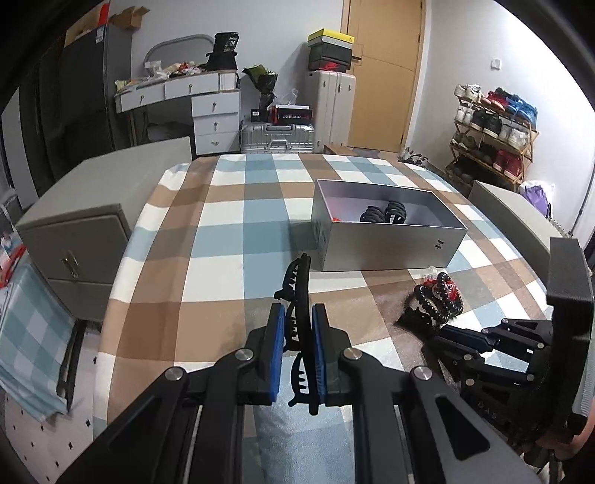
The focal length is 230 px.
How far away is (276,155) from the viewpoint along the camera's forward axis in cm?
51.2

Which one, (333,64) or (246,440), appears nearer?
(246,440)

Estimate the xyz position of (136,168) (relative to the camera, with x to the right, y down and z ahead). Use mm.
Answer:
(-310, -164, 337)

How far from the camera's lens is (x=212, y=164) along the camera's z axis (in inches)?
17.22

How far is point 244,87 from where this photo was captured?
148.0cm

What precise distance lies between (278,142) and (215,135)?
50.1 cm

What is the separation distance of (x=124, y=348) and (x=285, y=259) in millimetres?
193

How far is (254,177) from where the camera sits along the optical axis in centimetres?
41.0

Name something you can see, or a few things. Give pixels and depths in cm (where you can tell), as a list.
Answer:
- checked cloth [230, 231]: 28.3 cm
- wooden door [383, 70]: 155.9 cm
- shoe rack [494, 137]
- grey nightstand [74, 253]
- white dresser [208, 108]: 124.6 cm

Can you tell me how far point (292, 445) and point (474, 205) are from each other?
652 millimetres

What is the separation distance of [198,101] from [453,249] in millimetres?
1648

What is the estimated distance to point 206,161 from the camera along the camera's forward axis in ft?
1.48

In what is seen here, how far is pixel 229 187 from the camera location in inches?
14.66

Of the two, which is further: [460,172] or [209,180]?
[460,172]

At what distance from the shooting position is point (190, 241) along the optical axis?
0.862 feet

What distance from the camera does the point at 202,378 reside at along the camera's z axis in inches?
2.64

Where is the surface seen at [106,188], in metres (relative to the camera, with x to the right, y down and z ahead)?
(-0.331, -0.114, 0.280)
